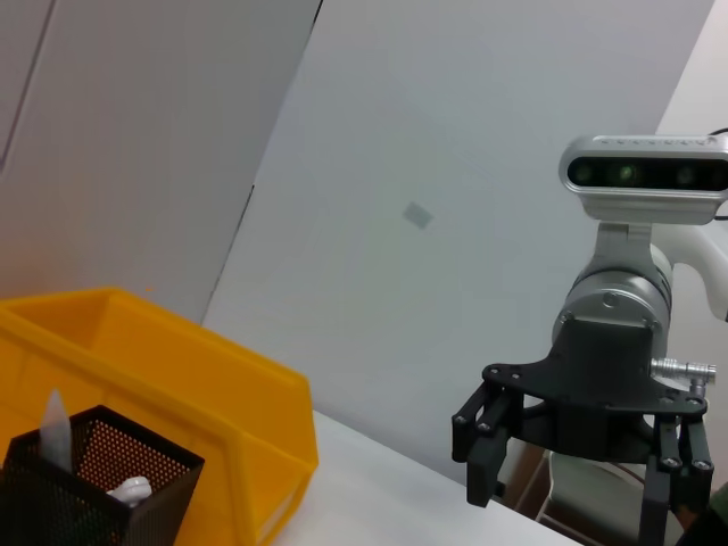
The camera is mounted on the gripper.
Q1. Guess how far the spot at (172, 377) is from the lens. Round it. Tell me briefly.
A1. 22 inches, roughly.

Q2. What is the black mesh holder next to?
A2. The black mesh holder is next to the yellow bin.

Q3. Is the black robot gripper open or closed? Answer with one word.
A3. Open

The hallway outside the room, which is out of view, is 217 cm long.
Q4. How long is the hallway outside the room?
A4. 217 cm

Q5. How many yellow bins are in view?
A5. There is one yellow bin.

